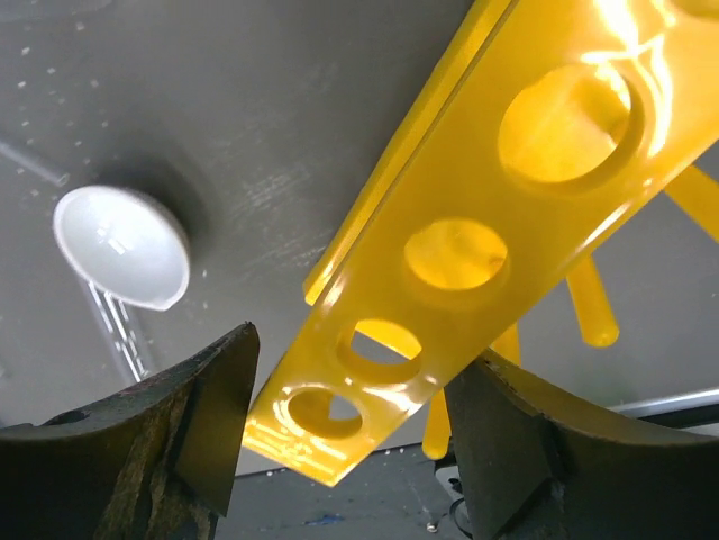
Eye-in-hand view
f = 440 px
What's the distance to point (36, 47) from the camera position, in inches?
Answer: 7.0 in
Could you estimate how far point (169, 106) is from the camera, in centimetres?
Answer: 18.1 cm
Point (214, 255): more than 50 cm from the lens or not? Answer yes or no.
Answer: no
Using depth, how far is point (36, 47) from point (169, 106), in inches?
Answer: 2.3 in
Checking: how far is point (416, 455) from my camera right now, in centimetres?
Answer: 27.8 cm
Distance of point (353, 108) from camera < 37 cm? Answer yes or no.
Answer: yes
